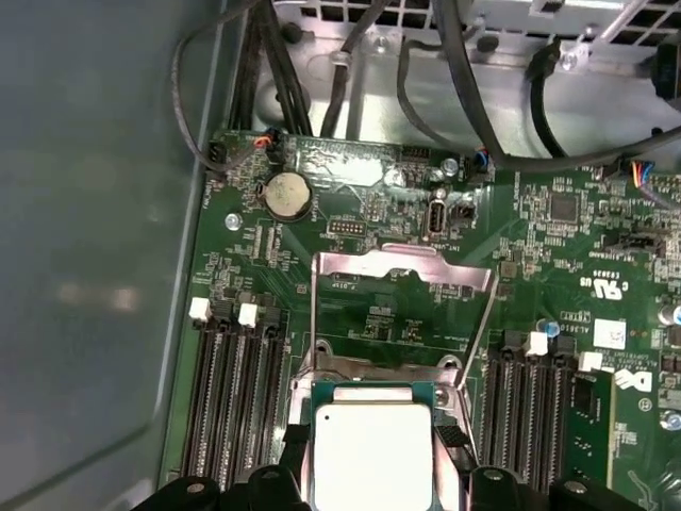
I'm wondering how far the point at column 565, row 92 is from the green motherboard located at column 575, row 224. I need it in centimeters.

About 7.1 cm apart.

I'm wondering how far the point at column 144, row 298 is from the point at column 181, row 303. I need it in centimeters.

About 2.8 cm apart.

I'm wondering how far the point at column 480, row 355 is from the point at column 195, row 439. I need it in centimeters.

About 12.7 cm apart.

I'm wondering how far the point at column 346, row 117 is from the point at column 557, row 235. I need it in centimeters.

About 11.4 cm apart.

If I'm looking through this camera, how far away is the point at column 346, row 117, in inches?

Roughly 8.3 in.

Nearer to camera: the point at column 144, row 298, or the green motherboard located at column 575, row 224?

The point at column 144, row 298 is the nearer one.

